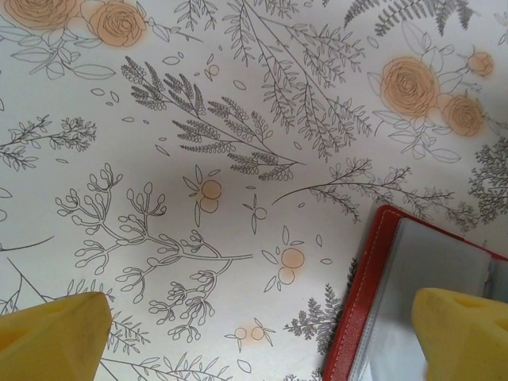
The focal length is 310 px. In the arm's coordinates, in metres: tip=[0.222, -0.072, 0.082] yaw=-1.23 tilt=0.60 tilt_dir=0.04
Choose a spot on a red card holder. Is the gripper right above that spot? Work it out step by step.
Red card holder: at (385, 224)
Spot straight below the gripper: (235, 271)
Offset right in the picture ≈ 0.086 m
Offset up in the picture ≈ 0.024 m
Picture right, in the arm's axes = (cos(yaw), sin(yaw)) = (cos(-1.23), sin(-1.23)) = (0.334, -0.942)
Picture up, in the arm's axes = (-sin(yaw), cos(yaw)) = (0.942, 0.334)
Move = offset right * picture right + offset up * picture up = 0.086 * (0.334, -0.942) + 0.024 * (0.942, 0.334) = (0.051, -0.073) m
Goal = tip + move = (0.222, -0.072) + (0.051, -0.073) = (0.273, -0.145) m
Distance to move = sqrt(0.051^2 + (-0.073)^2) = 0.089 m
Lined up (within 0.02 m)? 0.089 >= 0.02, so no
